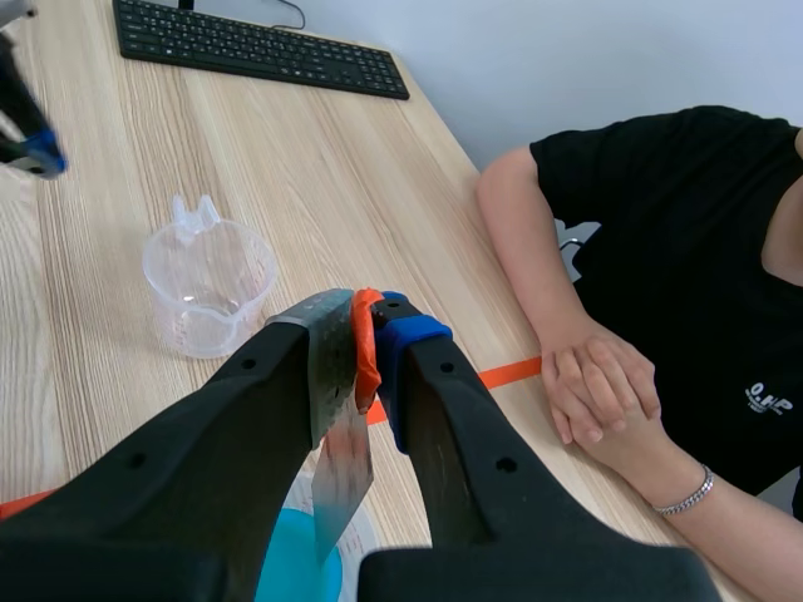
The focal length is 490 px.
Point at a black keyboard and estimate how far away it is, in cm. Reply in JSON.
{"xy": [154, 31], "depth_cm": 62.8}
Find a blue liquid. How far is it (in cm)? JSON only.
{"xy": [294, 576], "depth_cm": 32.1}
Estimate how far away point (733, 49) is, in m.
0.700
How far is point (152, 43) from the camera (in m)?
0.613
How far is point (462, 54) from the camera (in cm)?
85.0
